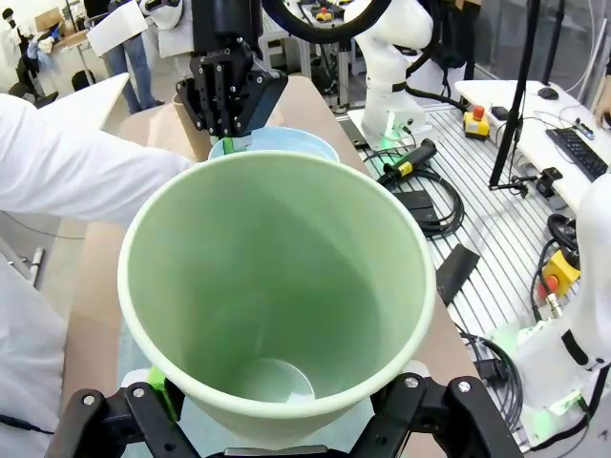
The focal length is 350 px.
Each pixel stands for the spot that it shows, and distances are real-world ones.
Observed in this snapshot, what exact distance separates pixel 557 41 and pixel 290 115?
1298 millimetres

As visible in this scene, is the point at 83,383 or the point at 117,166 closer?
the point at 117,166

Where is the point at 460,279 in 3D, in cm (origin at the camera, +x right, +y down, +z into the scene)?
(32.4, 8.5, 63.6)

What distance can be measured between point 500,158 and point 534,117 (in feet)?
1.665

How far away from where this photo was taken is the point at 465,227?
0.737 metres

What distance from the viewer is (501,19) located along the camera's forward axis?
2.553 metres

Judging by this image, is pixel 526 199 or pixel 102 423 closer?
pixel 102 423

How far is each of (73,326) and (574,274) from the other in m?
0.930

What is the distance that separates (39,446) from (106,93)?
1.335 m

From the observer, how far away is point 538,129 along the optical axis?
884 mm

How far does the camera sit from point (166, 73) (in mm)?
3443

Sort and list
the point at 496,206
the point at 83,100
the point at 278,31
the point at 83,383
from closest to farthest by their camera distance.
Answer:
the point at 83,383, the point at 496,206, the point at 83,100, the point at 278,31

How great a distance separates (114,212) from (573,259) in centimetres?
80.3

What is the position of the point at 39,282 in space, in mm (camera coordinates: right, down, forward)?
(-1518, 272, 1621)

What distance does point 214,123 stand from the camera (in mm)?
305

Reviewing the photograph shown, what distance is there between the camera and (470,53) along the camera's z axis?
205.5cm

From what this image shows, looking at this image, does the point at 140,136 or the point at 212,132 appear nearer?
the point at 212,132

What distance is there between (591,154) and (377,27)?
0.751 metres

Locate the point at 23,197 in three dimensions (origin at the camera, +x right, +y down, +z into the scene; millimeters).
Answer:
(-336, -47, 327)

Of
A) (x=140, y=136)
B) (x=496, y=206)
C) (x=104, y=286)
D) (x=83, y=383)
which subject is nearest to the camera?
(x=83, y=383)

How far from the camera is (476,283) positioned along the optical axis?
0.636 meters

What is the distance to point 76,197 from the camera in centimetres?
36.5

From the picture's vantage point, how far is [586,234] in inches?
11.53
